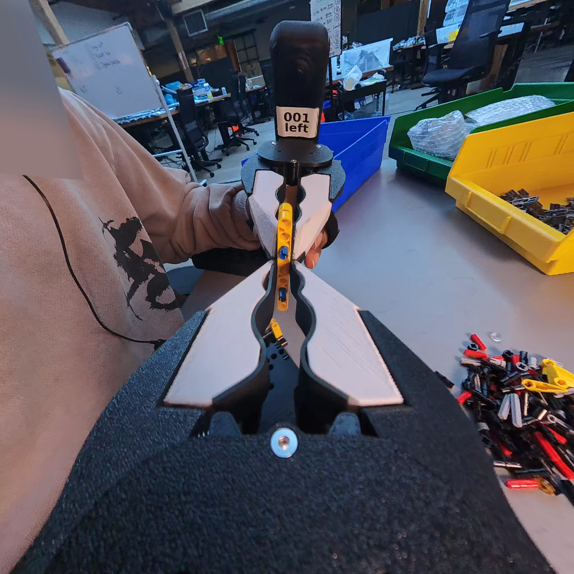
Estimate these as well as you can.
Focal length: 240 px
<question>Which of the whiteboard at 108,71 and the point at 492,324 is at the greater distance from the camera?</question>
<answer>the whiteboard at 108,71</answer>
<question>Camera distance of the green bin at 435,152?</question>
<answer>~44.2 centimeters</answer>
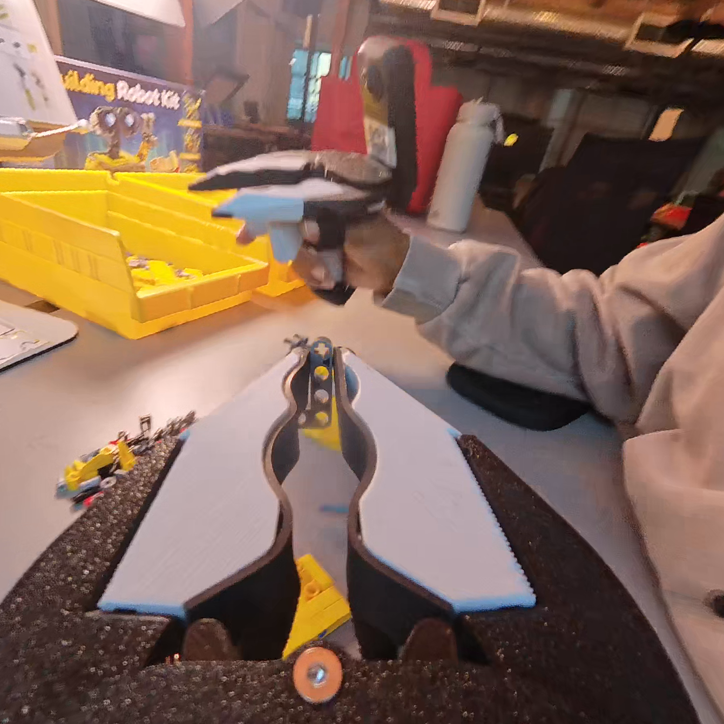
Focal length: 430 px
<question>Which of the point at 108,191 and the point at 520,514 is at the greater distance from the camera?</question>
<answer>the point at 108,191</answer>
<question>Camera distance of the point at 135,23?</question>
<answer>~63.0 centimeters</answer>
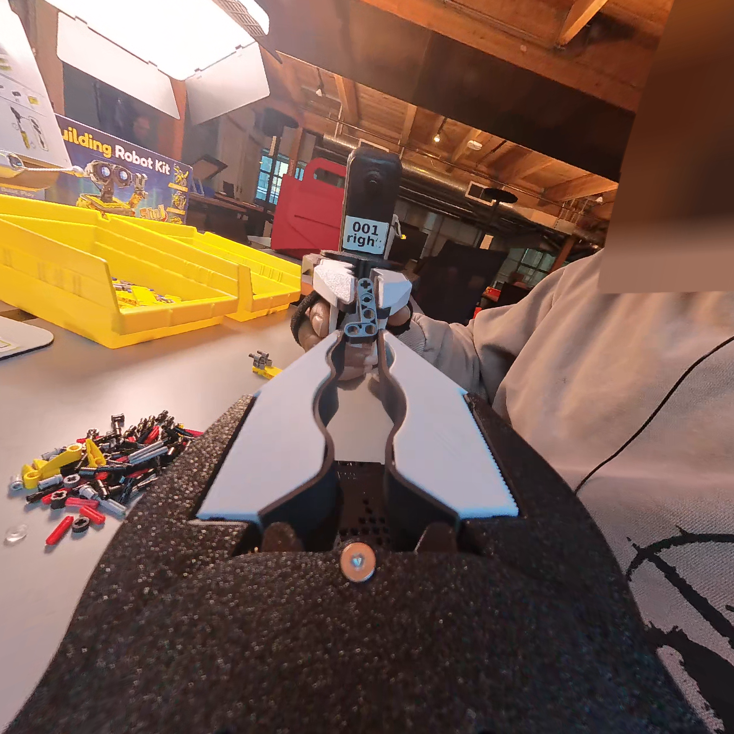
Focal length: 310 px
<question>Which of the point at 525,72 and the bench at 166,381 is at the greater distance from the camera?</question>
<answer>the point at 525,72</answer>
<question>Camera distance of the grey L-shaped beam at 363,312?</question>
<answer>~14.9 centimeters</answer>
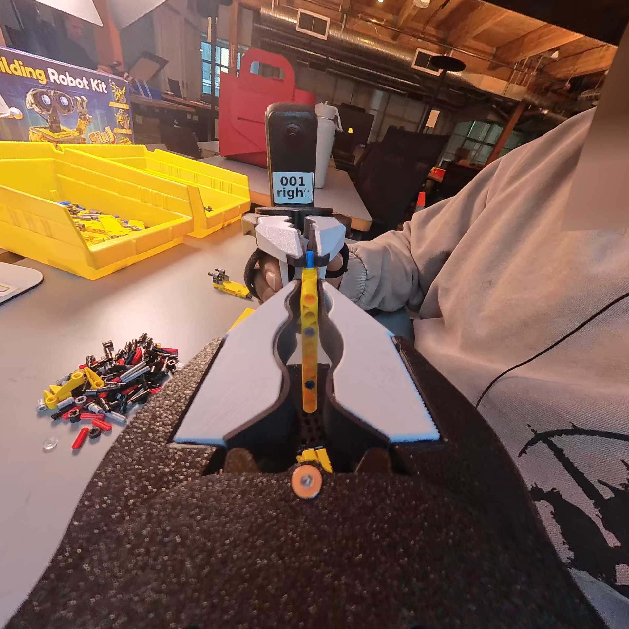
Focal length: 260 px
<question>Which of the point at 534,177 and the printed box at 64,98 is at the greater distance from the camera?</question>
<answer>the printed box at 64,98</answer>
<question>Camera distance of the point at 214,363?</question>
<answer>~8.5 centimeters</answer>
